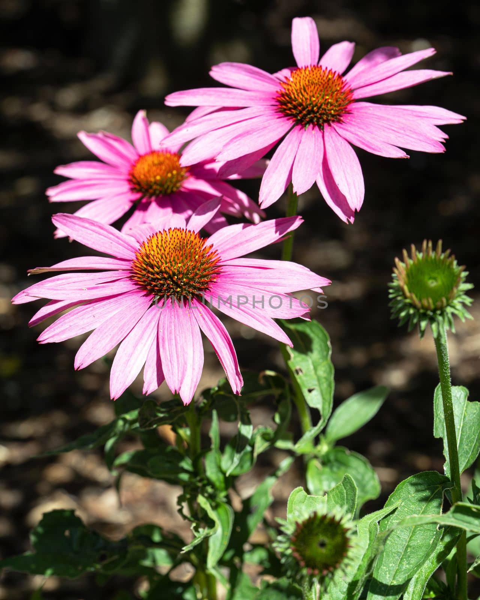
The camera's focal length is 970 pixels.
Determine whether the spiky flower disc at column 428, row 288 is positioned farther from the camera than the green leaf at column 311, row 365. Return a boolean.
false
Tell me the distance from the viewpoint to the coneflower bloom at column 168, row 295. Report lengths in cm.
31.8
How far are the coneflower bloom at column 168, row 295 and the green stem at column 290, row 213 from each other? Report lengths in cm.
5.5
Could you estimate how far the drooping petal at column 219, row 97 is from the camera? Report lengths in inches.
13.6
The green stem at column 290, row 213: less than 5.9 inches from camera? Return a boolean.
false
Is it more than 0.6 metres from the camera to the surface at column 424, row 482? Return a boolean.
false
